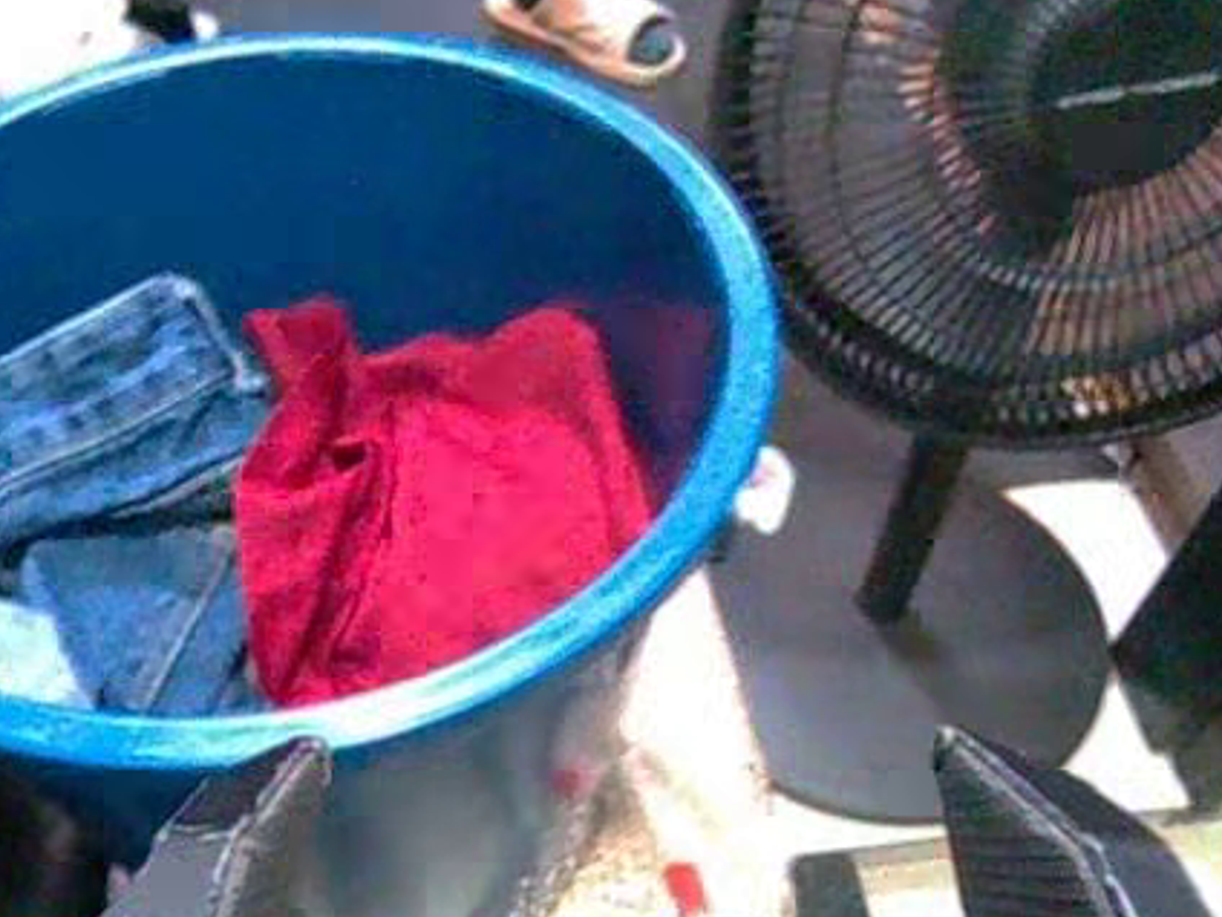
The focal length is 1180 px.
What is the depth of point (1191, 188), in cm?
47.0
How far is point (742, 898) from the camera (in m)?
0.52
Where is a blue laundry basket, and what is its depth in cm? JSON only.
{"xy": [425, 125], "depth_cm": 43.2}
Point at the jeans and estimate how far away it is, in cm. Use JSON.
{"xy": [122, 416], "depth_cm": 44.0}
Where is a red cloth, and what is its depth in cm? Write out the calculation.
Location: (436, 485)
Opposite edges: (238, 511), (632, 458)
Size in the image = √((632 − 238)² + (511 − 458)²) = 398 px
Physical size ≈ 13.8 cm
Distance from the camera = focal length × physical size / size in the image = 1180 × 13.8 / 398 = 40.9 cm
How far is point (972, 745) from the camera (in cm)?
10.8
